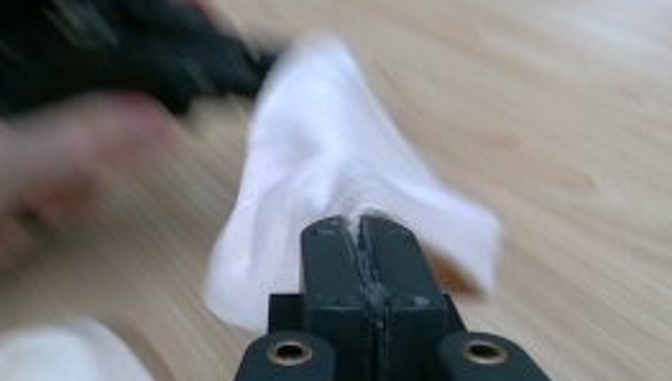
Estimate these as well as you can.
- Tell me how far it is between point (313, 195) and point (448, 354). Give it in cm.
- Straight line: 4.8 cm.
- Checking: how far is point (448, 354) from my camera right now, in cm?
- Its depth is about 7.0 cm.
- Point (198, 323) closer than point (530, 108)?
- Yes
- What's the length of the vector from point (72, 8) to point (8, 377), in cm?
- Looks like 14.2 cm.
